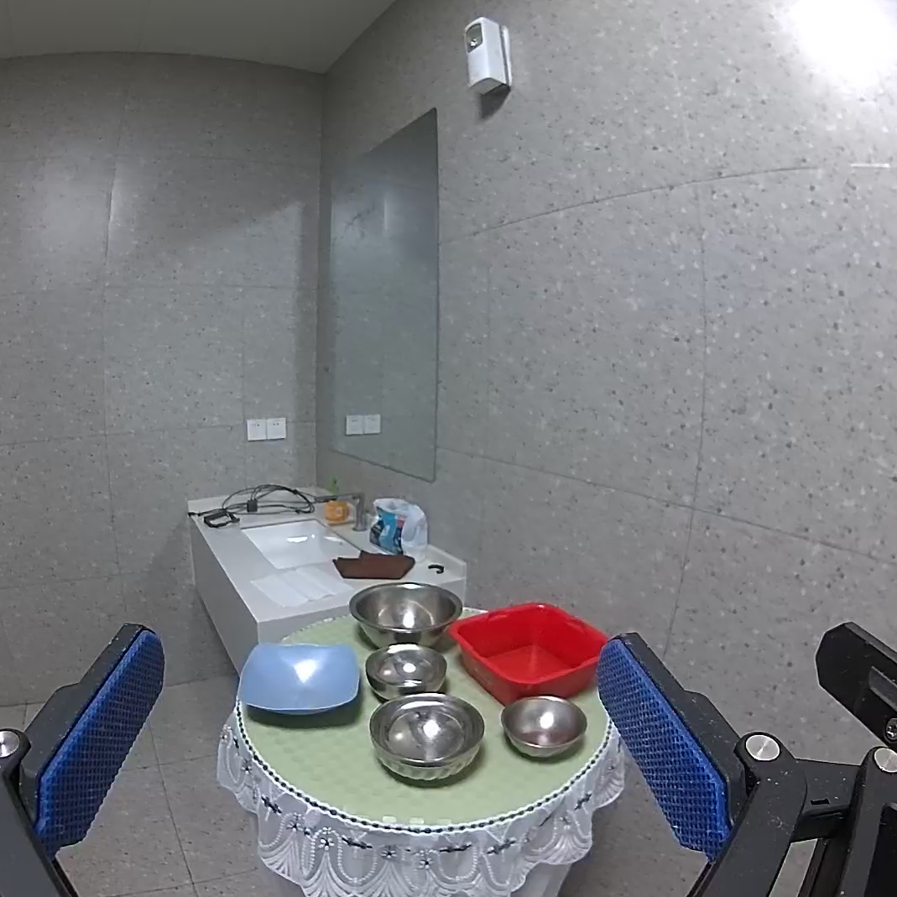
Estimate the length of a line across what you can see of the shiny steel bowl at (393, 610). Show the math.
True size ≈ 23.2 cm
Edge pixels: (352, 614), (460, 614)
Size in pixels = 460 − 352 = 108 px
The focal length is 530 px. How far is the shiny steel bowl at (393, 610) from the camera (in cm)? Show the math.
Depth = focal length × true size / size in pixels = 530 × 23.2 / 108 = 113.9 cm
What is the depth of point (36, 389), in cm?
184.2
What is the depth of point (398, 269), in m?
1.733
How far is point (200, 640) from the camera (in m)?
2.358
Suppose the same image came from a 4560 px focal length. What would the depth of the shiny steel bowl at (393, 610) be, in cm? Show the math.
Depth = focal length × true size / size in pixels = 4560 × 23.2 / 108 = 979.6 cm
